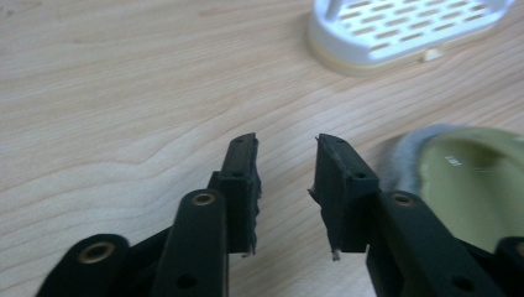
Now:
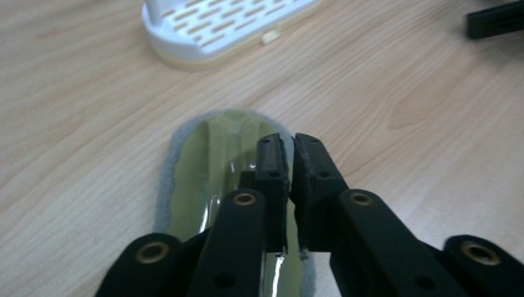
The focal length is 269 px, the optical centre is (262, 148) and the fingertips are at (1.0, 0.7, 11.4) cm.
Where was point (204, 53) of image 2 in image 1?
[370, 59]
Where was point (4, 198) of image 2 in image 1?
[157, 163]
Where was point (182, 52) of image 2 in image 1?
[346, 53]
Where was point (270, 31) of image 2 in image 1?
[432, 49]
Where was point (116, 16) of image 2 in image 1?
[273, 6]
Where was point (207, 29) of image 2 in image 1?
[370, 34]
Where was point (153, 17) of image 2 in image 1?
[331, 12]
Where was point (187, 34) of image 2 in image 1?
[351, 35]
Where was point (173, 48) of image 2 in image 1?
[340, 47]
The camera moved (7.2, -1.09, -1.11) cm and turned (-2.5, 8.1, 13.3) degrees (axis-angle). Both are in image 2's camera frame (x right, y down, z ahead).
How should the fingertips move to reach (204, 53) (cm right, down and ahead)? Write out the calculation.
In image 1: (370, 59)
Lens distortion: small
Without the rotation = (370, 59) rotated by (2.5, -8.1, -13.3) degrees = (306, 32)
Parallax in x = 306 − 204 = 102 px
Pixels from centre = 306 − 262 = 44 px
Depth = (focal length × move right − pixels from centre × move ahead) / parallax = (269 × 7.2 − 44 × (-1.11)) / 102 = (1936.8 − (-48.84)) / 102 = 1985.64 / 102 = 19.5 cm
Right of the camera = (x − centre x) × depth / focal length = (204 − 262) × 19.5 / 269 = -4.2 cm
Down from the camera = (y − centre y) × depth / focal length = (53 − 148) × 19.5 / 269 = -6.9 cm
Offset = (right, down, depth) − fingertips = (-4.2, -6.9, 19.5) − (1.0, 0.7, 11.4) = (-5.2, -7.6, 8.1) cm
If I closed now, would that point be between the fingertips? no
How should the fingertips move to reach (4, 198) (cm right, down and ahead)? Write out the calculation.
In image 1: (157, 163)
Lens distortion: small
Without the rotation = (157, 163) rotated by (2.5, -8.1, -13.3) degrees = (117, 182)
Parallax in x = 117 − 4 = 113 px
Pixels from centre = 117 − 262 = -145 px
Depth = (focal length × move right − pixels from centre × move ahead) / parallax = (269 × 7.2 − (-145) × (-1.11)) / 113 = (1936.8 − 160.95) / 113 = 1775.85 / 113 = 15.7 cm
Right of the camera = (x − centre x) × depth / focal length = (4 − 262) × 15.7 / 269 = -15.1 cm
Down from the camera = (y − centre y) × depth / focal length = (198 − 148) × 15.7 / 269 = 2.9 cm
Offset = (right, down, depth) − fingertips = (-15.1, 2.9, 15.7) − (1.0, 0.7, 11.4) = (-16.1, 2.2, 4.3) cm
If I closed now, would that point be between the fingertips? no
